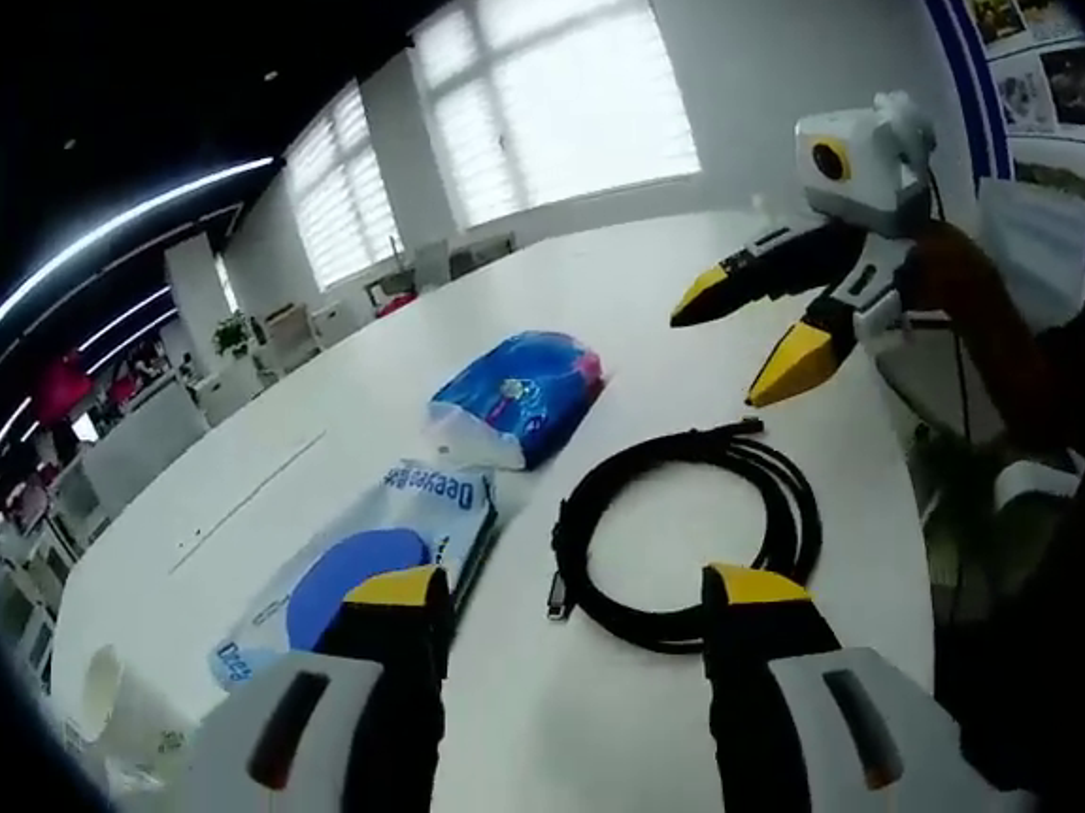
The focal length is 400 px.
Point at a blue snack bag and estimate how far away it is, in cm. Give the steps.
Position in the image: (514, 406)
Edge pixels: (483, 355), (559, 446)
Span in pixels = sqrt((559 - 483)**2 + (446 - 355)**2) = 119 px
Physical span ~ 9.1 cm
Depth = focal length * physical span / span in pixels = 400 * 9.1 / 119 = 30.6 cm
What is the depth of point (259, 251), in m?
4.155
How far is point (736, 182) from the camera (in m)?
1.763
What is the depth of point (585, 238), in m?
1.395
